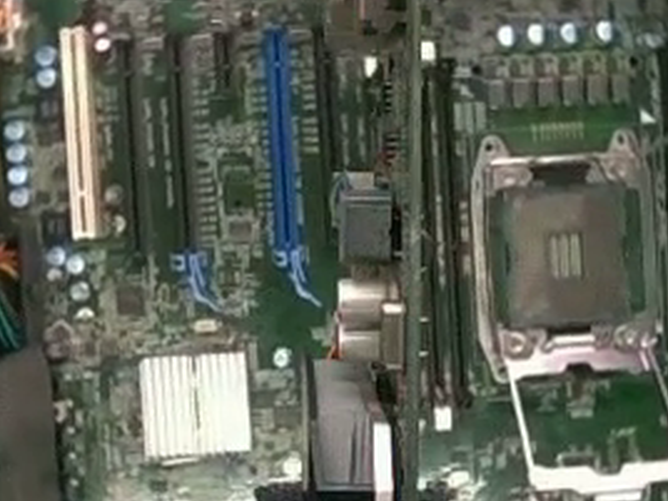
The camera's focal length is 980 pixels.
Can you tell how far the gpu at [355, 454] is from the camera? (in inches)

It's 5.4in away.

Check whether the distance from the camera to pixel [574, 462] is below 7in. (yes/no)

no

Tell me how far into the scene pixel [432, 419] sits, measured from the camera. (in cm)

41.1cm or so.

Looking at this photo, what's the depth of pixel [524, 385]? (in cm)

Roughly 41.6cm.

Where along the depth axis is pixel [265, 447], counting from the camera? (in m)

Somewhere near 0.414m.

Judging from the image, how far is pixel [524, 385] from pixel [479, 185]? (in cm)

Around 8.6cm, point to point.

